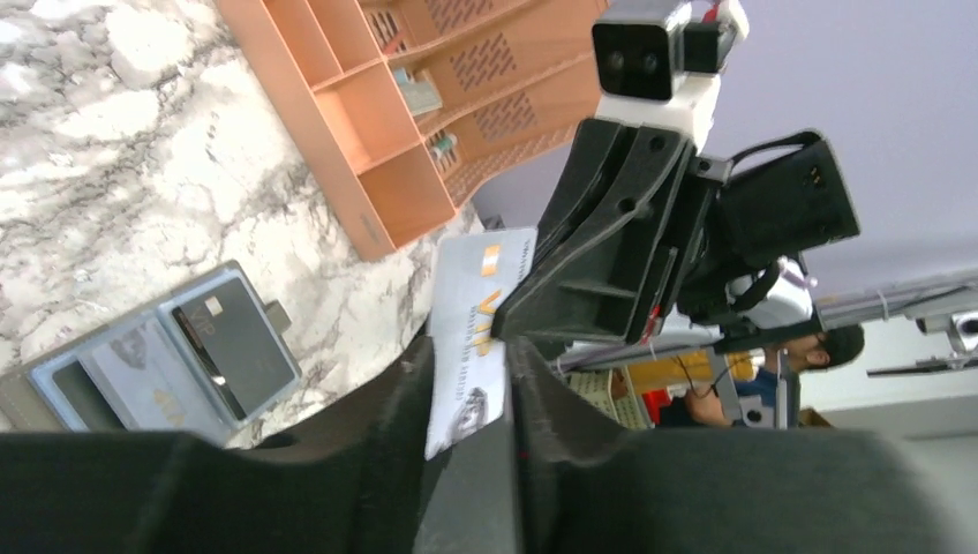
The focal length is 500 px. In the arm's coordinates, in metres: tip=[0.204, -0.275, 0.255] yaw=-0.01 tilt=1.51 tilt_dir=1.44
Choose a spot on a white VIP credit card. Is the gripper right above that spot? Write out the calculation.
White VIP credit card: at (483, 260)
Where the gripper would land: (47, 447)
Error right in the picture ~ 0.009 m
Error up in the picture ~ 0.036 m
Picture right, in the arm's axes = (cos(yaw), sin(yaw)) = (cos(-0.01), sin(-0.01)) = (1.000, -0.010)
Picture up, in the arm's axes = (-sin(yaw), cos(yaw)) = (0.010, 1.000)
Move = error right * picture right + error up * picture up = 0.009 * (1.000, -0.010) + 0.036 * (0.010, 1.000) = (0.009, 0.036) m
Target = tip + move = (0.204, -0.275) + (0.009, 0.036) = (0.213, -0.239) m
Distance to move = sqrt(0.009**2 + 0.036**2) = 0.037 m
Lined up (within 0.02 m)? 0.037 >= 0.02, so no
